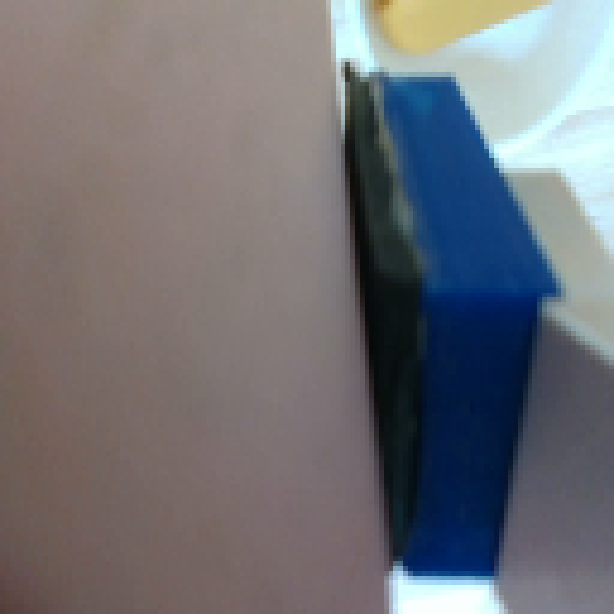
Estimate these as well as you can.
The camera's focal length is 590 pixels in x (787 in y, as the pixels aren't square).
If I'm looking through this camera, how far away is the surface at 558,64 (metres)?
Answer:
Maybe 0.273 m.
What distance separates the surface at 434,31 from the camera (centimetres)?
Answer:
I'd say 24.5 cm.
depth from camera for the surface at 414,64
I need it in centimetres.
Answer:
Somewhere near 25.3 cm.
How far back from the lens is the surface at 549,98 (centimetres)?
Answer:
I'd say 27.7 cm.
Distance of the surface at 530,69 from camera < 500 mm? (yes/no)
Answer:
Yes.
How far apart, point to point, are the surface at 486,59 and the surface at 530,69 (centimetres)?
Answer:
Roughly 1.9 cm in a straight line.
